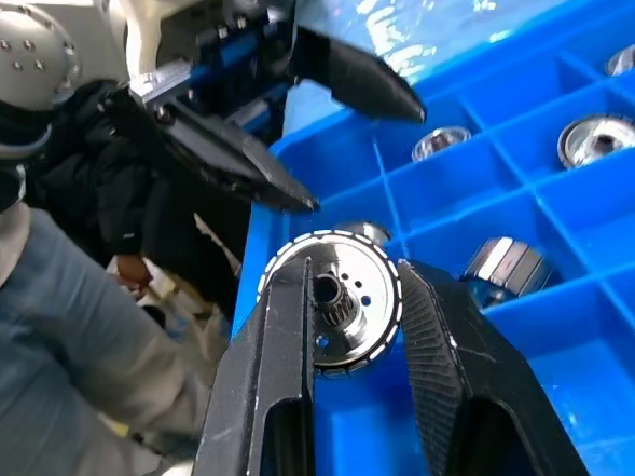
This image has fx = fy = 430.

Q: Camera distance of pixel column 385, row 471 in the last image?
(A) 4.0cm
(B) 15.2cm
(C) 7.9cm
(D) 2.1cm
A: (B) 15.2cm
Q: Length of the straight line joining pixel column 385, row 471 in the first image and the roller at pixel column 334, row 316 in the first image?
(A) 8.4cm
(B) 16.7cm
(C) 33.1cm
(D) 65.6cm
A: (A) 8.4cm
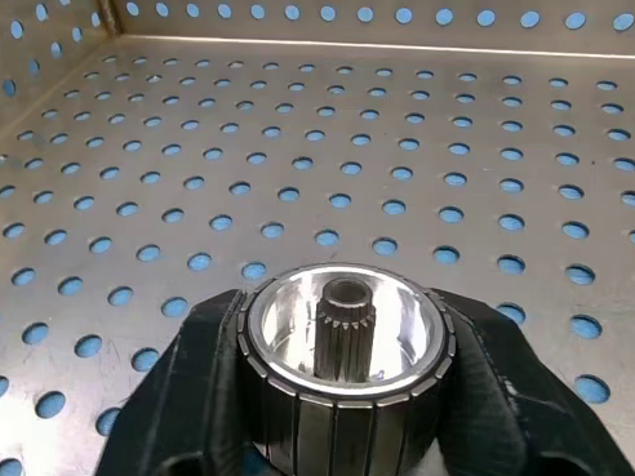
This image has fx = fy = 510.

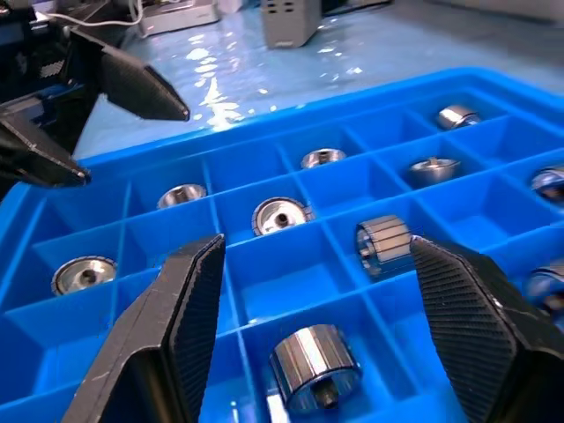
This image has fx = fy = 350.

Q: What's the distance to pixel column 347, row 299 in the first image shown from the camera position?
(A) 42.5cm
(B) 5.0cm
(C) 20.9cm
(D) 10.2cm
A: (D) 10.2cm
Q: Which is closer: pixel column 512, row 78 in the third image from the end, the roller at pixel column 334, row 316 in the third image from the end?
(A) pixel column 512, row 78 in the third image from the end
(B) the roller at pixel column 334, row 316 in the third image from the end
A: (B) the roller at pixel column 334, row 316 in the third image from the end
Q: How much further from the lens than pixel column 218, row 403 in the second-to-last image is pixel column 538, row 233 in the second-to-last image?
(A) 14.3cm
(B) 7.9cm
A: (B) 7.9cm
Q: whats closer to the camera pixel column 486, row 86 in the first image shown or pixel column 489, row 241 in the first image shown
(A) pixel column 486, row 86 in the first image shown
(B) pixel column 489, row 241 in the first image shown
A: (B) pixel column 489, row 241 in the first image shown
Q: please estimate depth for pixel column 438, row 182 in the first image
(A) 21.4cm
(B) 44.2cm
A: (A) 21.4cm
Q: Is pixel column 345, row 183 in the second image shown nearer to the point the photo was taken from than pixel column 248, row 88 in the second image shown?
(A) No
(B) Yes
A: (B) Yes
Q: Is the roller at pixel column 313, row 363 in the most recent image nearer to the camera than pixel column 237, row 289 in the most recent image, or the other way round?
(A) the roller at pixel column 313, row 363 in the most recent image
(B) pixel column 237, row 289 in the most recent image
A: (A) the roller at pixel column 313, row 363 in the most recent image
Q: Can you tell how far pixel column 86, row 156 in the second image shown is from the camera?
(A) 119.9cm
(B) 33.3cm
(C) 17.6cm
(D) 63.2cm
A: (C) 17.6cm
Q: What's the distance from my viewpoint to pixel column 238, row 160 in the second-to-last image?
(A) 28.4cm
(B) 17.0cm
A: (B) 17.0cm
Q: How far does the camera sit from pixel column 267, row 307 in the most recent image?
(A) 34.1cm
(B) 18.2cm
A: (B) 18.2cm
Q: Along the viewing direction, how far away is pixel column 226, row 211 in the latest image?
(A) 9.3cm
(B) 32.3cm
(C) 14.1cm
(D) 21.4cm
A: (D) 21.4cm
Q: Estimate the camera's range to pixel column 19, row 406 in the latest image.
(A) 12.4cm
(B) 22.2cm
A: (A) 12.4cm
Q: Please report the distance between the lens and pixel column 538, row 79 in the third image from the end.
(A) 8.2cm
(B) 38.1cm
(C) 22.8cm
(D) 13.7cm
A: (C) 22.8cm
